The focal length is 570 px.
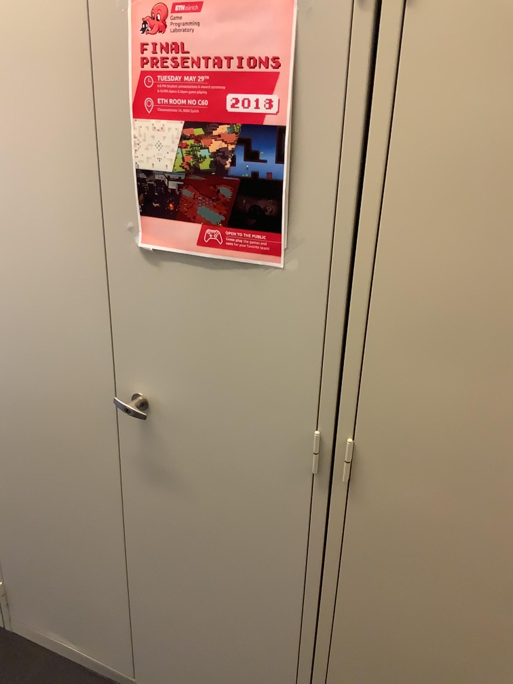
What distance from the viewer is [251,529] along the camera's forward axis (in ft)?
4.00

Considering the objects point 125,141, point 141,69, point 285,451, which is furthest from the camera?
point 285,451

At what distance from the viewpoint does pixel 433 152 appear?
823 mm

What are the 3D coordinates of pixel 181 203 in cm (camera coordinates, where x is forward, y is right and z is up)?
(102, -13, 23)

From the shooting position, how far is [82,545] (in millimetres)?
1497

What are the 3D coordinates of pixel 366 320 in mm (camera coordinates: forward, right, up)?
(953, 185, 23)

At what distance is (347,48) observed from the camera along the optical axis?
825 millimetres

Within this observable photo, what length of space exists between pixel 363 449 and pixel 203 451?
35 cm

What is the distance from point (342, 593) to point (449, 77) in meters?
0.96

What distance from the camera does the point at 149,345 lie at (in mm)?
1173

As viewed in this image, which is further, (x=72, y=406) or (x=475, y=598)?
(x=72, y=406)

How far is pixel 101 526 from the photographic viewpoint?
1436 mm

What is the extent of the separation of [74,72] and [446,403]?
0.88m

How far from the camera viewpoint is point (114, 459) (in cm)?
133

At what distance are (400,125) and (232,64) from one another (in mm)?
284

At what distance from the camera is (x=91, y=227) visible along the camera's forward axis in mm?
1141

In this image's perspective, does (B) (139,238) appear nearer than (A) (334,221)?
No

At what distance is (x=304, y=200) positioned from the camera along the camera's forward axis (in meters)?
0.93

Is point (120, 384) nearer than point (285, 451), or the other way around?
point (285, 451)

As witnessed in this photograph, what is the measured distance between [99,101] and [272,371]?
0.58m

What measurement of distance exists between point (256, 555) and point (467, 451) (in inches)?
21.1

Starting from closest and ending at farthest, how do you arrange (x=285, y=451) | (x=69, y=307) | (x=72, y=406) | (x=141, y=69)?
(x=141, y=69)
(x=285, y=451)
(x=69, y=307)
(x=72, y=406)

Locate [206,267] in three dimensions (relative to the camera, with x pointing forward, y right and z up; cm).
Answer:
(105, -9, 12)
